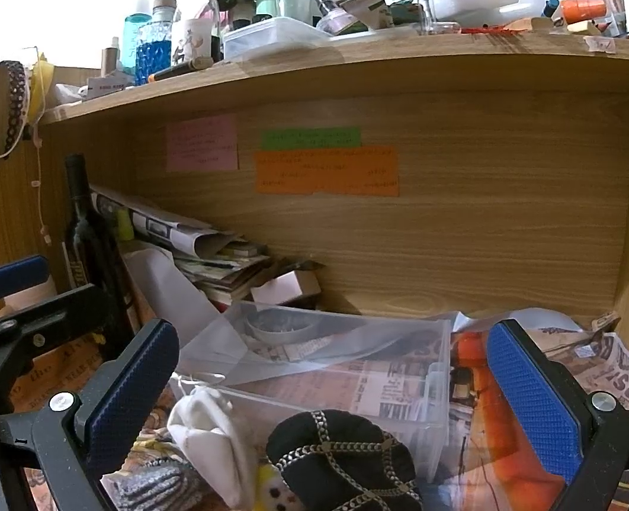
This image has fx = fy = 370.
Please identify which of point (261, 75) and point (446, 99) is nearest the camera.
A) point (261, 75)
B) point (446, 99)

A

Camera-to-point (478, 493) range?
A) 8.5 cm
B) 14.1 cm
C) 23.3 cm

C

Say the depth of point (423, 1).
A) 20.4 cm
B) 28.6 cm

A

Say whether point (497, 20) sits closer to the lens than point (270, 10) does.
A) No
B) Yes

B

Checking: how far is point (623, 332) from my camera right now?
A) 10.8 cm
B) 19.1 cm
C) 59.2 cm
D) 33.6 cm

D

